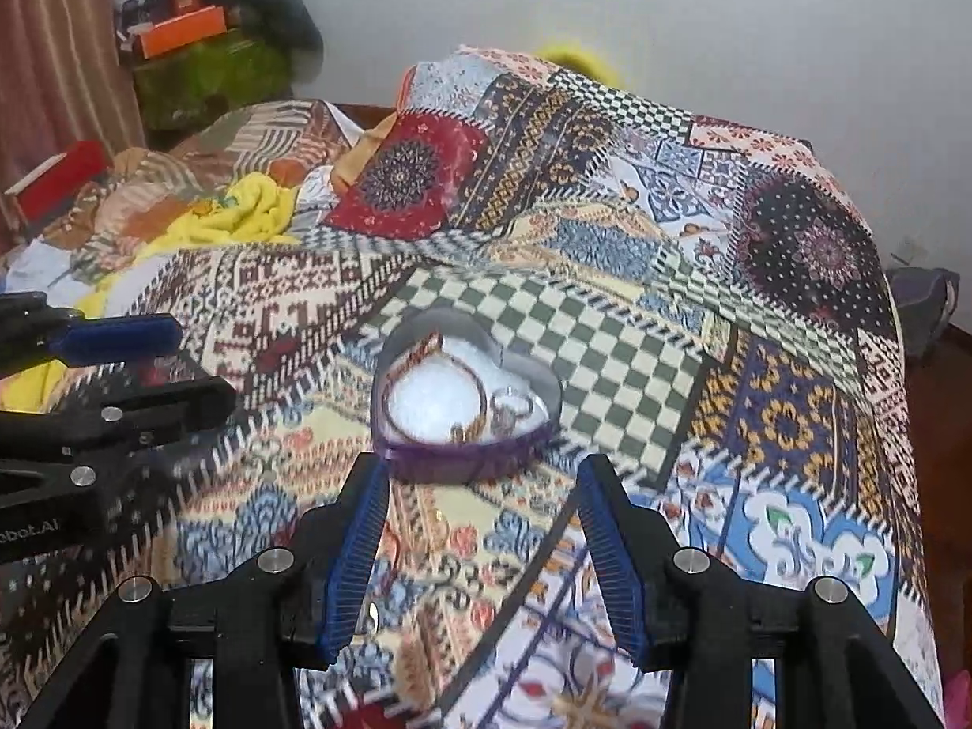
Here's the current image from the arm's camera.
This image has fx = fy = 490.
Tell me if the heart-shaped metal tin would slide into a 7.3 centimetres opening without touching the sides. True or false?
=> false
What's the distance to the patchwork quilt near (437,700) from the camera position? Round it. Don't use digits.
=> fifteen centimetres
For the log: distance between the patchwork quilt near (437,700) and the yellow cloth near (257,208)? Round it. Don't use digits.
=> sixty-two centimetres
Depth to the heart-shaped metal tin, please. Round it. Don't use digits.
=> twenty-two centimetres
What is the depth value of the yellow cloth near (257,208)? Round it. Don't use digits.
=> sixty centimetres
